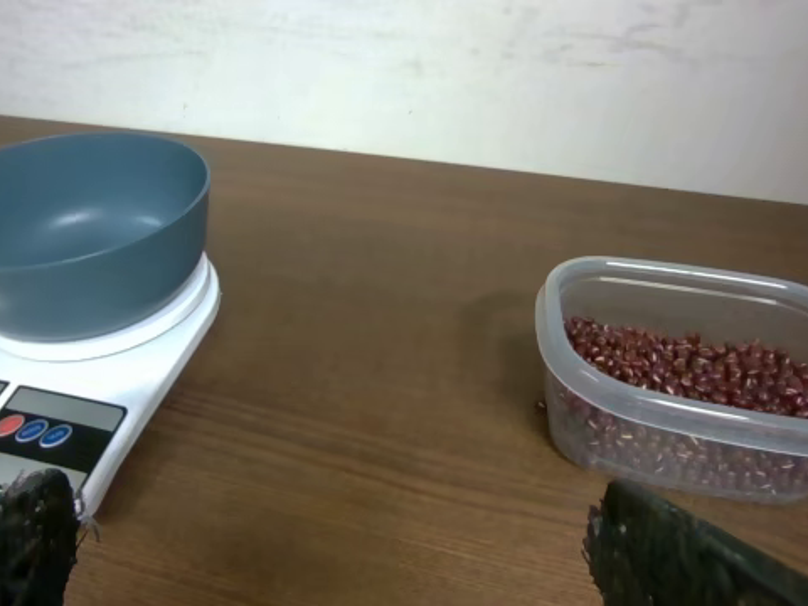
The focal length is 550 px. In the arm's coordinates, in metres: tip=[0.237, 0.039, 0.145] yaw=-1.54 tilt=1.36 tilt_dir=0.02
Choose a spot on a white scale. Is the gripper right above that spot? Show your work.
White scale: pixel (2, 406)
Spot straight below the gripper: below the picture
Error right in the picture ≈ -0.180 m
Error up in the picture ≈ 0.144 m
Picture right, in the arm's axes = (cos(yaw), sin(yaw)) = (cos(-1.54), sin(-1.54)) = (0.031, -1.000)
Picture up, in the arm's axes = (-sin(yaw), cos(yaw)) = (1.000, 0.031)
Move = error right * picture right + error up * picture up = -0.180 * (0.031, -1.000) + 0.144 * (1.000, 0.031) = (0.138, 0.184) m
New position = tip + move = (0.237, 0.039) + (0.138, 0.184) = (0.375, 0.223) m
Length of the move = sqrt(0.138^2 + 0.184^2) = 0.230 m
Lined up (within 0.02 m)? 0.230 >= 0.02, so no
